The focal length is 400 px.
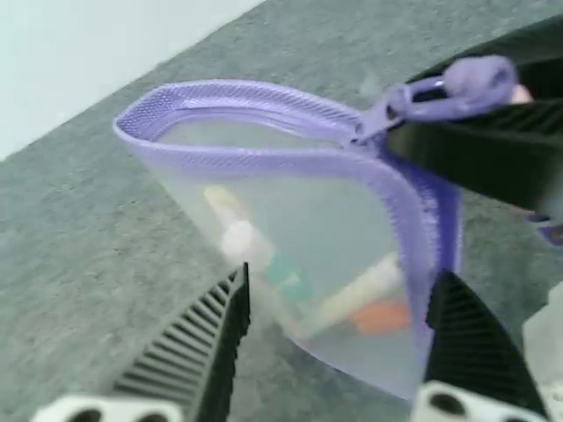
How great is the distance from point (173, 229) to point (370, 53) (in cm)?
31.1

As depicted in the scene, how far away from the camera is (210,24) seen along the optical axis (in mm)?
535

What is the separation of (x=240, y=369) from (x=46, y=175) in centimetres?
30.7

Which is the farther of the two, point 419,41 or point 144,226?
point 419,41

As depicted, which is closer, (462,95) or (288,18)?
(462,95)

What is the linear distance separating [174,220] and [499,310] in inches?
11.20

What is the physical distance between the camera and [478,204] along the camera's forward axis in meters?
0.349

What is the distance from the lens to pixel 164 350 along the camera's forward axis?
9.0 cm

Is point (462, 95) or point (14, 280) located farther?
point (14, 280)

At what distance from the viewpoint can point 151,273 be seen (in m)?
0.351

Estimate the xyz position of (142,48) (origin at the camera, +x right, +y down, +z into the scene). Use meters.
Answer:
(-0.169, -0.201, 0.494)

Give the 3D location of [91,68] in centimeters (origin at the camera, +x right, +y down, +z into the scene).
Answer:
(-22.0, -16.7, 46.7)

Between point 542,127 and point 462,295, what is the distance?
4.9 centimetres

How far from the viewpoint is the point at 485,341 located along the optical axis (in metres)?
0.091

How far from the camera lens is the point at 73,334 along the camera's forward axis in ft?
1.076

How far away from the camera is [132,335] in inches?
12.65

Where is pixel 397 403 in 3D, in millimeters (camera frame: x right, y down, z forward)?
(80, 132, 272)

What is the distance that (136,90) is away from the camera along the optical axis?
49.7 cm

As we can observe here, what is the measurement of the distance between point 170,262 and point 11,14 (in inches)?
11.43

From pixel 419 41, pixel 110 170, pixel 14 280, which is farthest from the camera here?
pixel 419 41

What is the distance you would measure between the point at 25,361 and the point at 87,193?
0.167m

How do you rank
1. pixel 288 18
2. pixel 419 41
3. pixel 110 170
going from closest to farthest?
pixel 110 170
pixel 419 41
pixel 288 18

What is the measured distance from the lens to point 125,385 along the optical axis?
0.079 meters
